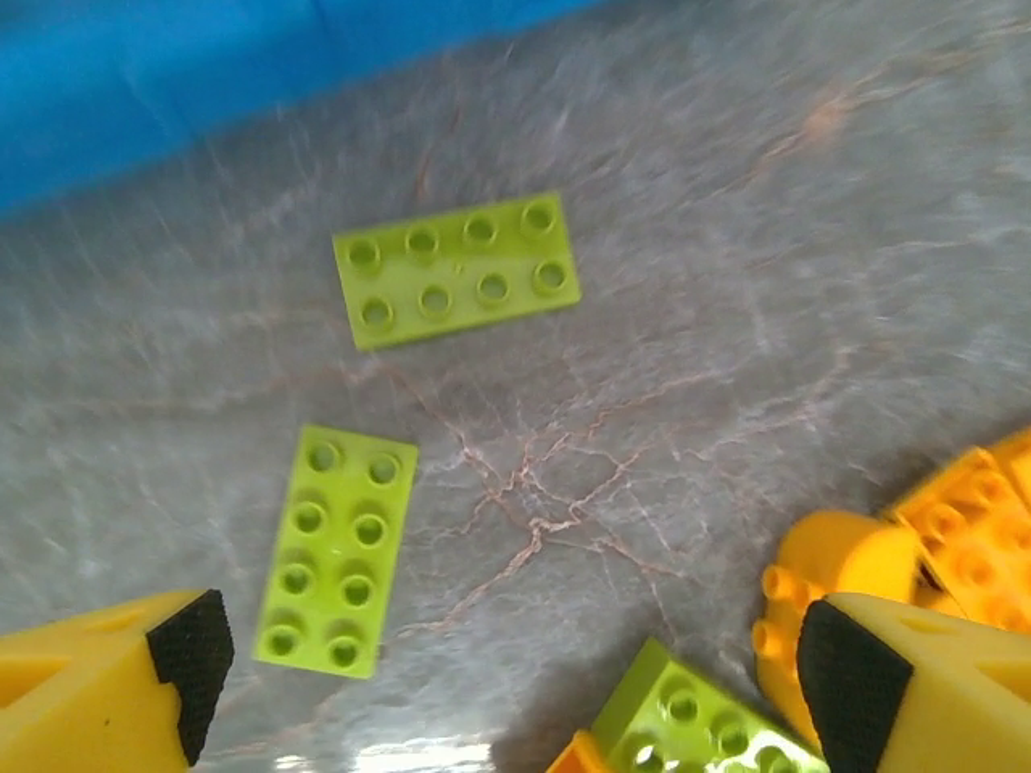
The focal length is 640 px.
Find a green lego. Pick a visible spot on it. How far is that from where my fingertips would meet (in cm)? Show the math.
Where the fingertips would meet: pixel (515, 622), depth ≈ 9.4 cm
Green lego: pixel (327, 595), depth ≈ 16.7 cm
Forward = object depth - fingertip depth = 16.7 - 9.4 = 7.3 cm
Right of the fingertips ≈ -4.9 cm
Down from the fingertips ≈ 2.0 cm
Straight-line distance = sqrt(forward^2 + right^2 + down^2) = sqrt(7.3^2 + (-4.9)^2 + 2.0^2) = 9.0 cm
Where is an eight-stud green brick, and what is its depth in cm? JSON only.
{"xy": [664, 720], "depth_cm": 16.3}
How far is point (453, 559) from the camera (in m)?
0.180
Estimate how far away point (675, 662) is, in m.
0.165
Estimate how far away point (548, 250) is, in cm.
17.6
